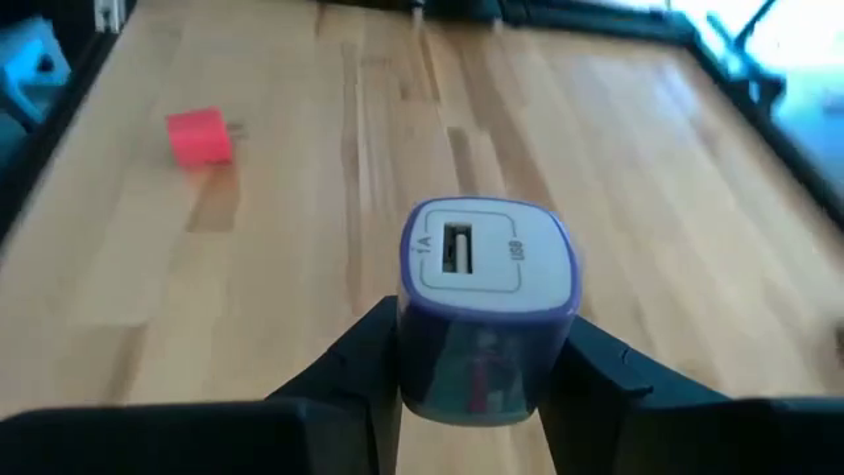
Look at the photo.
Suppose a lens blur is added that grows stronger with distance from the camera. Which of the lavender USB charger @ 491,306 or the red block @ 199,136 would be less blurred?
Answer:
The lavender USB charger.
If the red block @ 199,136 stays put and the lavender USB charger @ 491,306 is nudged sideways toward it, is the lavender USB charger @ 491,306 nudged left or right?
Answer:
Left.
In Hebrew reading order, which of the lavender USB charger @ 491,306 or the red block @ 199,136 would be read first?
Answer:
The lavender USB charger.
